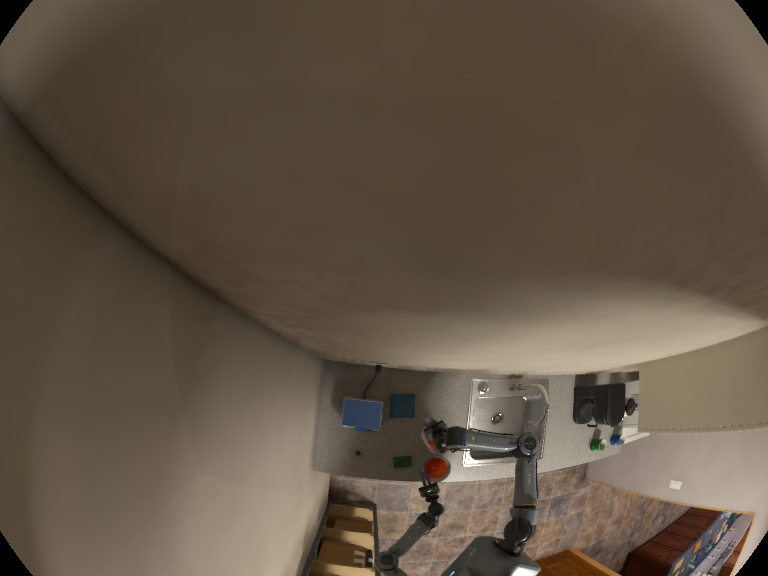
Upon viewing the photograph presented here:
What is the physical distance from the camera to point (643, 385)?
78.5 cm

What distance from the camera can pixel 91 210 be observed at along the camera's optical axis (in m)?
0.13

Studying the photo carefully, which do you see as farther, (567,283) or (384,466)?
(384,466)

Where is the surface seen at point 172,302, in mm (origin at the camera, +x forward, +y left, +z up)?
(266, 259, -18)

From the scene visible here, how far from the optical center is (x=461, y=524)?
1772mm

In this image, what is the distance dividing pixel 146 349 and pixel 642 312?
1.978 feet

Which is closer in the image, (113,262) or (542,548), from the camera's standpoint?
(113,262)

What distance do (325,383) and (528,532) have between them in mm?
1156

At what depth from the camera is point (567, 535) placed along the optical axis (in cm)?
163.2

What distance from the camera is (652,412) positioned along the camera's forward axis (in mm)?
686

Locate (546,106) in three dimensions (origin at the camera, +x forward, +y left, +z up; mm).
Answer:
(69, -56, 63)

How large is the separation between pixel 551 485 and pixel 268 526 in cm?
275.1

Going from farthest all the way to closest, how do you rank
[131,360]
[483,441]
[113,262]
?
[483,441] > [131,360] > [113,262]

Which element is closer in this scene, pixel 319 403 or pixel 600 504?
pixel 319 403

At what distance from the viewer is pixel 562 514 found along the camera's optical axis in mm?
1745

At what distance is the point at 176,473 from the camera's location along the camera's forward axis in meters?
0.24

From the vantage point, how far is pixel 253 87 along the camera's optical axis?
7.3 centimetres

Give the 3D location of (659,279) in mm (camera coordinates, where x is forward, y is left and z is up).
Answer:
(160, -252, 8)

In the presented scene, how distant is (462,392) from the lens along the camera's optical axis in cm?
136.0

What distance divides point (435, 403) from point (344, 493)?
1.40 metres

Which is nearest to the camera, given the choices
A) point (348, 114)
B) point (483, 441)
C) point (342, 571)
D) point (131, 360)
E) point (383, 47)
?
point (383, 47)

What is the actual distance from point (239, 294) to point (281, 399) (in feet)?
1.62

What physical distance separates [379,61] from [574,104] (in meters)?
0.07
